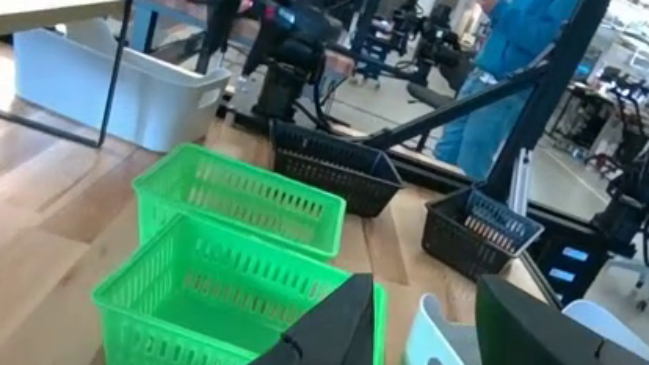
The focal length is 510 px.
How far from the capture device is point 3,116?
527 mm

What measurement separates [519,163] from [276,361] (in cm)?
75.6

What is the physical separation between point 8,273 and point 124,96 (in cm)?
25.2

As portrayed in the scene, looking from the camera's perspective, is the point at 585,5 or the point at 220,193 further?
the point at 585,5

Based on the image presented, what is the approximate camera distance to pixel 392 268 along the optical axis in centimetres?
50.8

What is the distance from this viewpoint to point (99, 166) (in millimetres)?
500

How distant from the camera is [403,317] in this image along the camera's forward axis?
0.433 m

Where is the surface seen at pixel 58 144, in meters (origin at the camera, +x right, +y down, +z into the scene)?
(-0.246, -0.034, 0.511)

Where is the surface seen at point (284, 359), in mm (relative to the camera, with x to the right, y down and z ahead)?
(-5, 24, 68)

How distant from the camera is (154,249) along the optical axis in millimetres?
324

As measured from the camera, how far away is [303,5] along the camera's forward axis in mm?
570

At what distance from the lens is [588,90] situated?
12.360 feet

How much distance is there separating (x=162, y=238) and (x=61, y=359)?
3.35 inches

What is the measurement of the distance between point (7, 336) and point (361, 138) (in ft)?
1.754

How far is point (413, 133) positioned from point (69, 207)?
473 mm

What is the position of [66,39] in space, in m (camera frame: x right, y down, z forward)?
(-0.245, -0.136, 0.528)

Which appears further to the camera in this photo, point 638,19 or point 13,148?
point 638,19

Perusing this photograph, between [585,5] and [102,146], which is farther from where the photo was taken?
[585,5]

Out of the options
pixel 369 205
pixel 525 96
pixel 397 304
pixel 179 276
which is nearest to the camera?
pixel 179 276

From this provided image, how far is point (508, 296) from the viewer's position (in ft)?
0.286

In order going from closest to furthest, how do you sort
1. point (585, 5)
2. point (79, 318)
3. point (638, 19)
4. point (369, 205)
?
point (79, 318)
point (369, 205)
point (585, 5)
point (638, 19)

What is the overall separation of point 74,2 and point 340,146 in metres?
0.353

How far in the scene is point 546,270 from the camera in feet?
2.712
